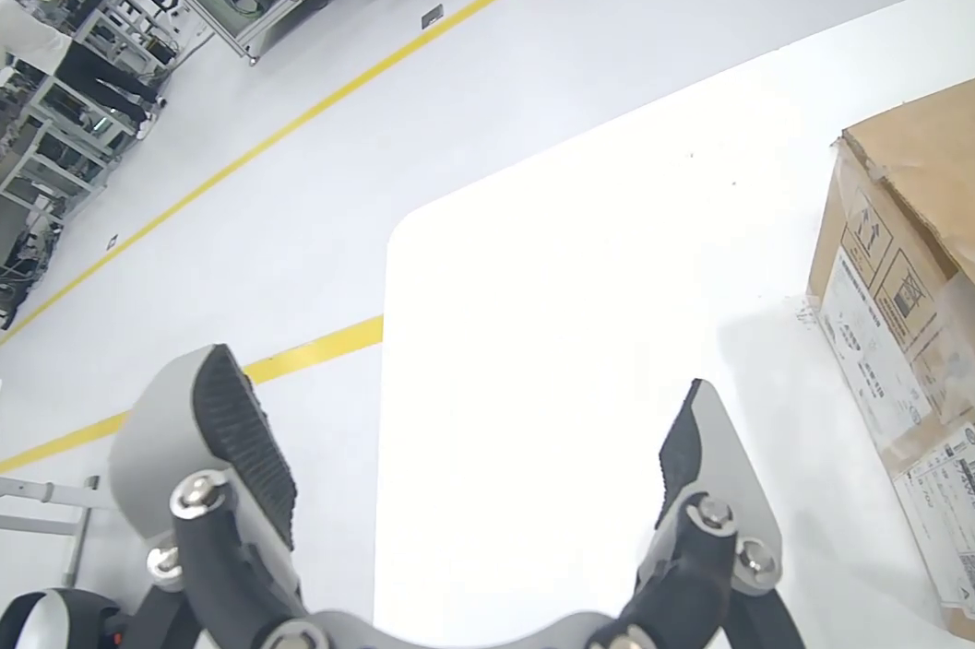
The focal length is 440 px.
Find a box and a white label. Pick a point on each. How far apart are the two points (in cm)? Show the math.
Box: at (941, 266), depth ≈ 16.0 cm
White label: at (883, 382), depth ≈ 23.5 cm
Gap across the image ≈ 6.8 cm
Depth gap = 23.5 - 16.0 = 7.5 cm
Distance = sqrt(gap across the image^2 + depth gap^2) = sqrt(6.8^2 + 7.5^2) = 10.1 cm
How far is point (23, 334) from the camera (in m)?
3.523
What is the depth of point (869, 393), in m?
0.259
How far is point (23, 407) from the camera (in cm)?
286.1
